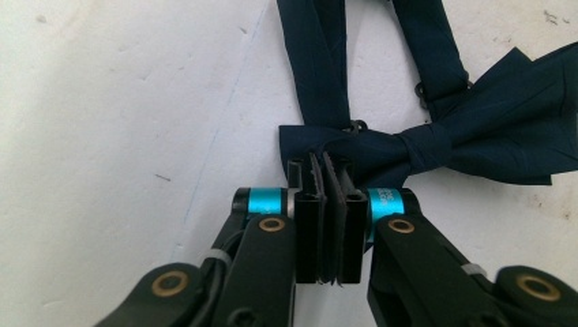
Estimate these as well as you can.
<question>what is distance between the spot at <235, 130> and the spot at <308, 127>
Report lengths in cm. A rough figure will do. Just the number.</question>
<answer>3</answer>
<question>What's the range from the camera to the spot at <117, 198>? Report lengths in cm. A rough figure will do. Just the number.</question>
<answer>10</answer>
<question>So how far away from us is the spot at <146, 183> in this picture? Report lengths in cm. A rough figure will do. Just the number.</question>
<answer>10</answer>
